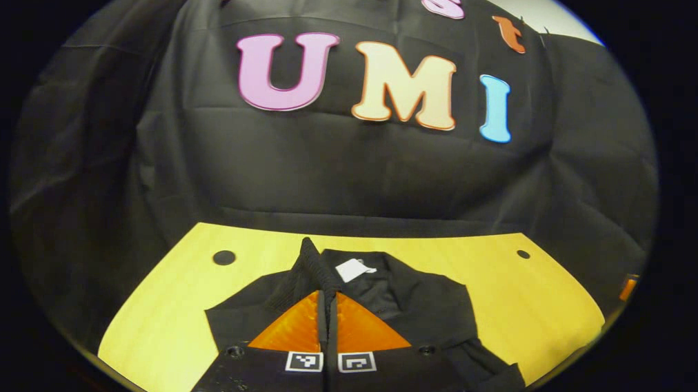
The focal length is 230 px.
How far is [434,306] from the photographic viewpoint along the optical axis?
0.299 m

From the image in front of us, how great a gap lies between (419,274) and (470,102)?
605 mm

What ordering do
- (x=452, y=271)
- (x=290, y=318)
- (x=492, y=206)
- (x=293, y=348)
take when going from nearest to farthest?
1. (x=293, y=348)
2. (x=290, y=318)
3. (x=452, y=271)
4. (x=492, y=206)

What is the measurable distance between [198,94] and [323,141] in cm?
45.0

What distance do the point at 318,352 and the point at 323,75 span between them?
2.110ft

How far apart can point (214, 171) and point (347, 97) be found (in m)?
0.478

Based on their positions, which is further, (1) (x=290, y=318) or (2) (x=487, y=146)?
(2) (x=487, y=146)

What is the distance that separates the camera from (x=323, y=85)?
1.744ft

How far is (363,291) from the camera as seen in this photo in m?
0.347

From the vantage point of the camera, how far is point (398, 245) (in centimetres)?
51.4

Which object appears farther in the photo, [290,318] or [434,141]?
[434,141]

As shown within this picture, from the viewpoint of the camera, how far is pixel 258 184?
0.619 meters

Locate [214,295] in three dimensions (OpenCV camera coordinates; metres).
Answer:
(-0.215, 0.188, 0.274)

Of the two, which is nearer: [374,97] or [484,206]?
[374,97]

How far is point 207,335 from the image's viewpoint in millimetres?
194

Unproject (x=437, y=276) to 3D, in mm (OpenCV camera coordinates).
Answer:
(182, 185, 391)

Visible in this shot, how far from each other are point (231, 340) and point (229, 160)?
1.846 ft

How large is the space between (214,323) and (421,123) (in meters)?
0.714

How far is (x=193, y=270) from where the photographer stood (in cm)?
31.2

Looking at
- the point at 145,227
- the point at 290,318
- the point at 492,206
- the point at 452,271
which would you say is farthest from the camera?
the point at 492,206

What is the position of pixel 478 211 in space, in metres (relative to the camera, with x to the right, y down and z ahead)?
(0.489, 0.069, 0.719)

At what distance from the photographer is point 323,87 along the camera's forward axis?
53.4cm

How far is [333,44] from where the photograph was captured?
0.480 metres
